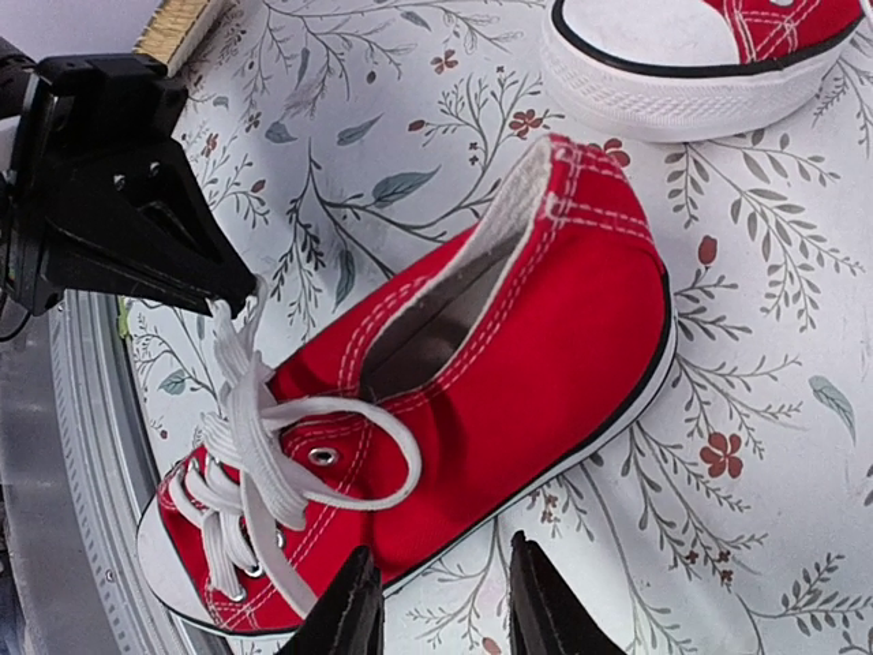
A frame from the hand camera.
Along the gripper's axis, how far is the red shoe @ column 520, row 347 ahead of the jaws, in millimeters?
I'd say 29 millimetres.
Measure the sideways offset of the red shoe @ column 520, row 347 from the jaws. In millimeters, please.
It comes to 17 millimetres right.
